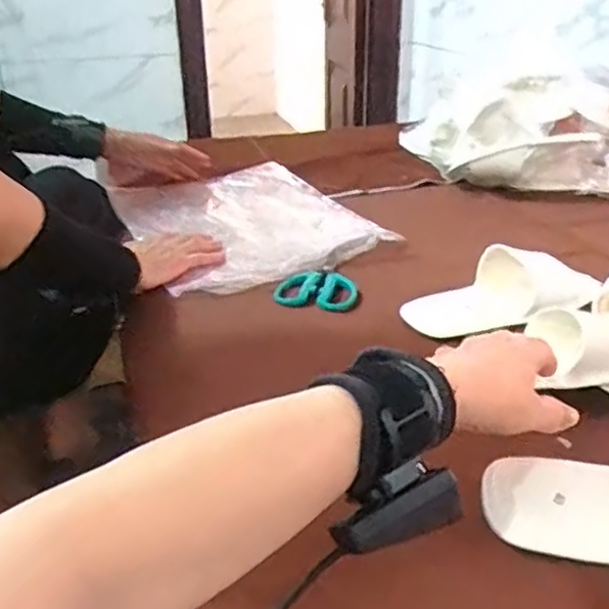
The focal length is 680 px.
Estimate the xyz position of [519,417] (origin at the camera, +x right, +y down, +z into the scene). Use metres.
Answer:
(0.130, 0.068, 0.411)

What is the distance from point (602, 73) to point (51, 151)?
984 millimetres

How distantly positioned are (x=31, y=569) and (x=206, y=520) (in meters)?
0.066

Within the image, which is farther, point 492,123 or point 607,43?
point 607,43

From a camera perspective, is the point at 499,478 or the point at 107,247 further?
the point at 107,247

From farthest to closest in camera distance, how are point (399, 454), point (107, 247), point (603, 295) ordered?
1. point (107, 247)
2. point (603, 295)
3. point (399, 454)

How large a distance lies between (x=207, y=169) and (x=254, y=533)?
39.01 inches

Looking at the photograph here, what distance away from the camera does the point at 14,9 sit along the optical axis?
2.102 m

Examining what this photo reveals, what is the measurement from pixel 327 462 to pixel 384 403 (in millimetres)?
44

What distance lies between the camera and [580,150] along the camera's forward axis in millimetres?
1063

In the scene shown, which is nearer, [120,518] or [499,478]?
[120,518]

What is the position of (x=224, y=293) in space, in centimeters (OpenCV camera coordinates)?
(-9.3, -1.2, 77.8)

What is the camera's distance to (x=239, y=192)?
42.18 inches

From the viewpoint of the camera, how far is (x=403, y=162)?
125.5cm

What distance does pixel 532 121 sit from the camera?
1.163m

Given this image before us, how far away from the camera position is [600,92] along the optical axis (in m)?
1.119

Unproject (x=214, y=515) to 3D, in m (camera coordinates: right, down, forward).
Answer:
(-0.036, 0.084, 0.269)

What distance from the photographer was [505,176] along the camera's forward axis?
106.1 cm

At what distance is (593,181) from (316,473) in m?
0.937

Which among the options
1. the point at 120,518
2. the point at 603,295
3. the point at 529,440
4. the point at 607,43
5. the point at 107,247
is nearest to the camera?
the point at 120,518

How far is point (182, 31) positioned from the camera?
2.548 meters

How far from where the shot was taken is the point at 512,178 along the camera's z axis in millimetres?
1061

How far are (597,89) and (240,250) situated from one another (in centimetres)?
68.0
